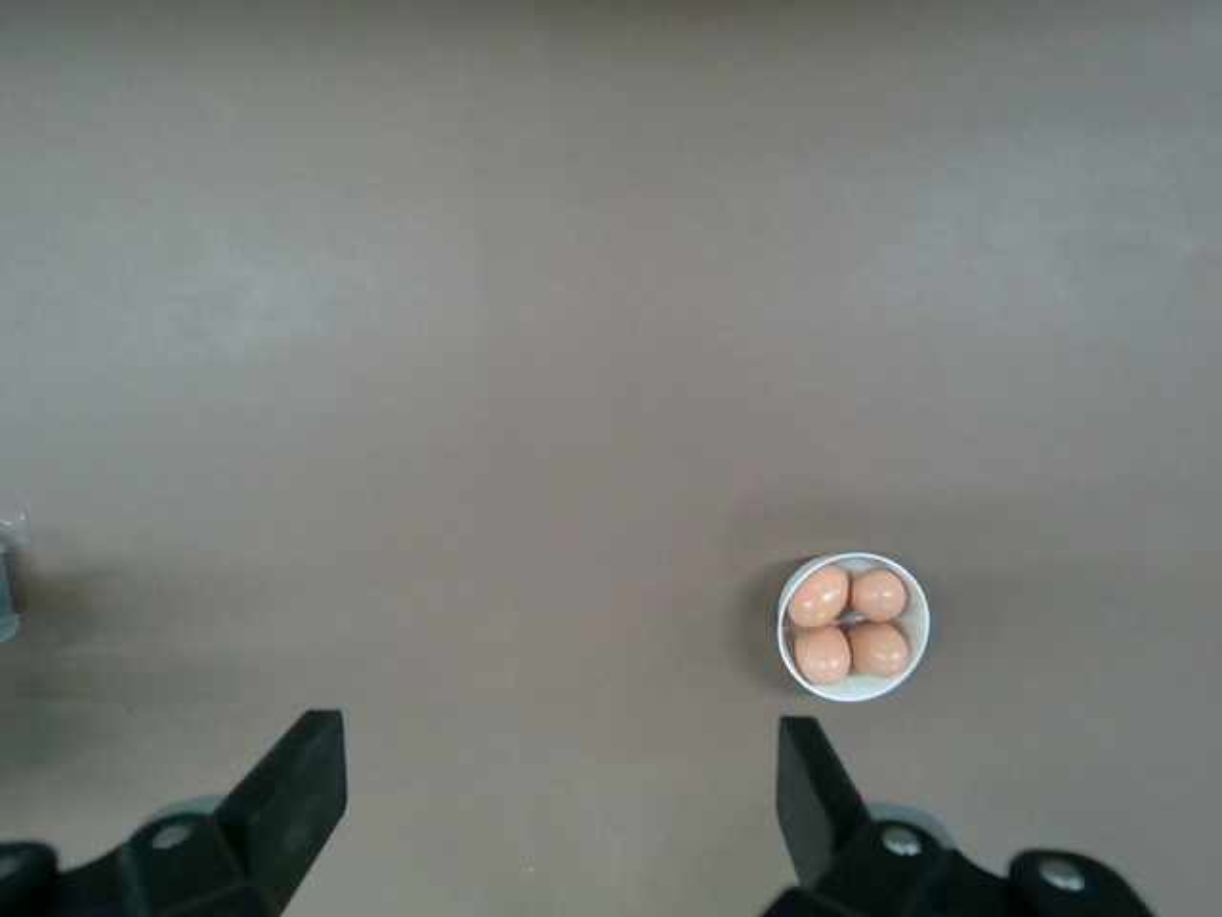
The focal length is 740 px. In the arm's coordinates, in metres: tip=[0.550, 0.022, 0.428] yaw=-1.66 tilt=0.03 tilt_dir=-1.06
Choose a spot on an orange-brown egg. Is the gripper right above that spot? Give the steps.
Orange-brown egg: pixel (821, 650)
Spot straight below the gripper: (584, 482)
Error right in the image ≈ 0.179 m
Error up in the image ≈ -0.127 m
Image right, in the arm's axes = (cos(yaw), sin(yaw)) = (cos(-1.66), sin(-1.66)) = (-0.089, -0.996)
Image up, in the arm's axes = (-sin(yaw), cos(yaw)) = (0.996, -0.089)
Move = error right × image right + error up × image up = 0.179 × (-0.089, -0.996) + (-0.127) × (0.996, -0.089) = (-0.142, -0.167) m
New position = tip + move = (0.550, 0.022) + (-0.142, -0.167) = (0.408, -0.145) m
Length of the move = √((-0.142)² + (-0.167)²) = 0.219 m
Lined up (within 0.02 m)? 0.219 ≥ 0.02, so no
